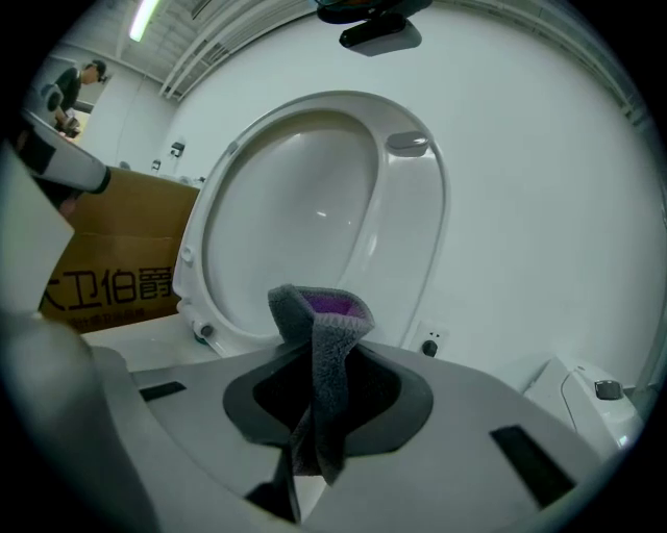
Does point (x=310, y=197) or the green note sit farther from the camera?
can't see any green note
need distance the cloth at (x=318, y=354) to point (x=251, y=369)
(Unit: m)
0.037
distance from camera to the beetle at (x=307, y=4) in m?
beetle not visible
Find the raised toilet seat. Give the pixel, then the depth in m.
(x=418, y=229), 0.104 m
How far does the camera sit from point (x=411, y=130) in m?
0.110
